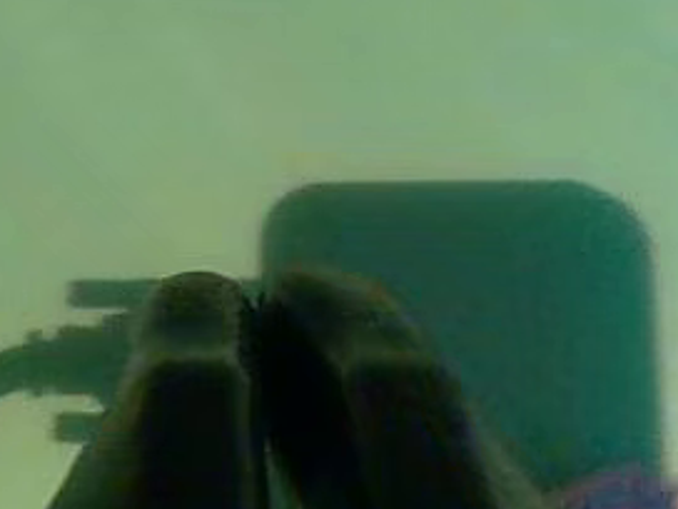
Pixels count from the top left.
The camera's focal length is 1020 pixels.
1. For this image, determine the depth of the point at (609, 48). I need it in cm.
Somewhere near 13.5 centimetres.
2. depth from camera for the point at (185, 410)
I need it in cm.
The point at (185, 410) sits about 7.1 centimetres away.
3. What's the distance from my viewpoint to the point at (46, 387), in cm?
Somewhere near 12.9 centimetres.
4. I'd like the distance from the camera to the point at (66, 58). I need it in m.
Maybe 0.144 metres.
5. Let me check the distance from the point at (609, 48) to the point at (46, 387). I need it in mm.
Roughly 85 millimetres.
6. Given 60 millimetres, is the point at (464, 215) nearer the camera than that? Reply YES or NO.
NO.
